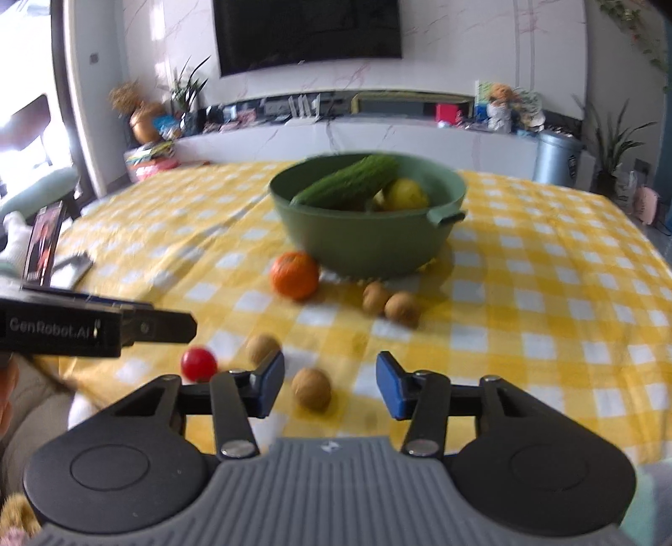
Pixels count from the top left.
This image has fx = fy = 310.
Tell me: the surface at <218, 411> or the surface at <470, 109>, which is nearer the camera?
The surface at <218, 411>
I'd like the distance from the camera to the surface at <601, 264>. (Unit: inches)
11.1 inches
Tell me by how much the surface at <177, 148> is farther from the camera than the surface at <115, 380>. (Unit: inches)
68.1 inches
